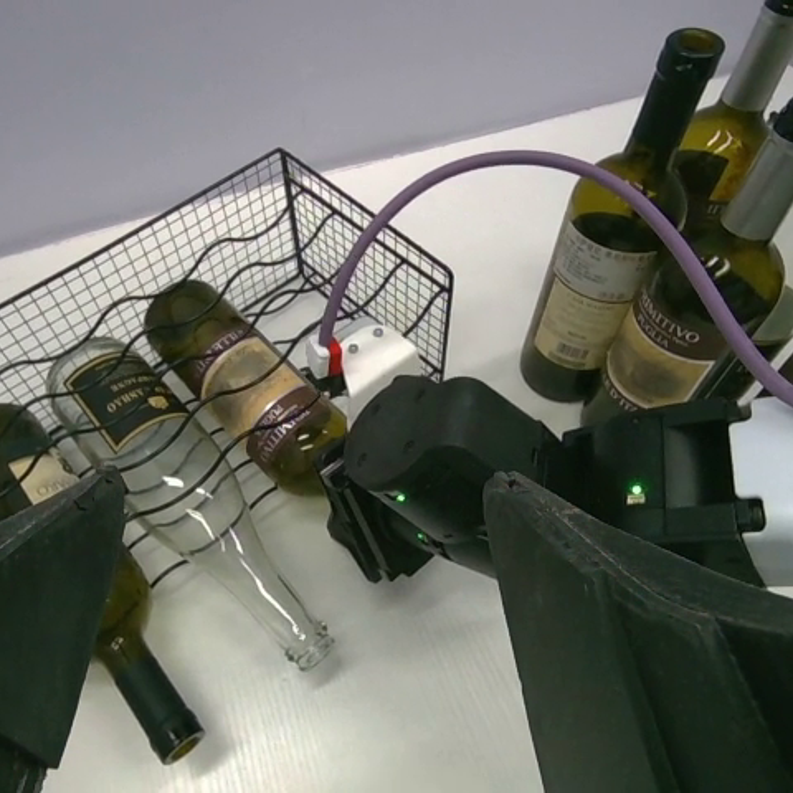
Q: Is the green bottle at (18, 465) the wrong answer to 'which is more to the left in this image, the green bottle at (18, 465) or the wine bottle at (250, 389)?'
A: No
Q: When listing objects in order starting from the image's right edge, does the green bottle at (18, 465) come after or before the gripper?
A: After
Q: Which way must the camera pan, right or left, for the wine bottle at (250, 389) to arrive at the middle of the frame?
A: Left
